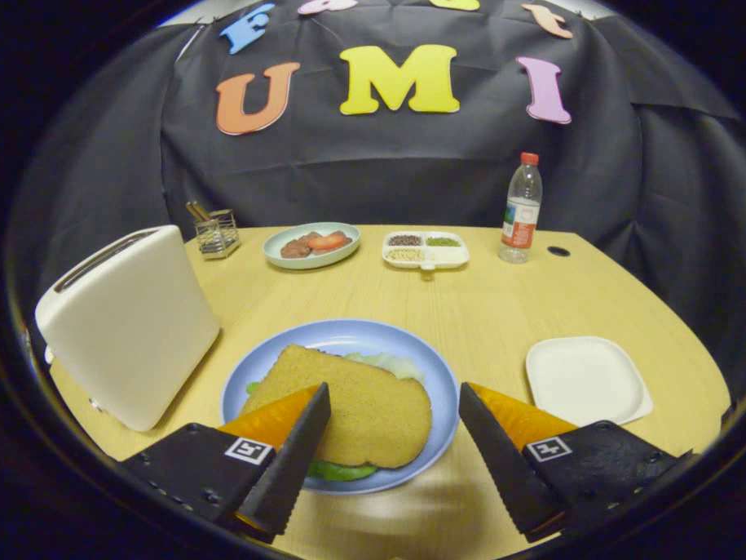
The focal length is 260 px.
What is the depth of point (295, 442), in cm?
7.7
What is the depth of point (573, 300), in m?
0.355
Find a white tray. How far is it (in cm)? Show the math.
Position in the image: (440, 257)
Edges: (381, 250), (467, 250)
Size in the image = 467 - 381 = 86 px
Real size ≈ 16.5 cm
Depth = focal length * real size / size in the image = 260 * 16.5 / 86 = 49.9 cm
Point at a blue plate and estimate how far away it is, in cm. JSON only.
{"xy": [342, 337], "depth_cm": 26.6}
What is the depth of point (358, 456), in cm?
12.1
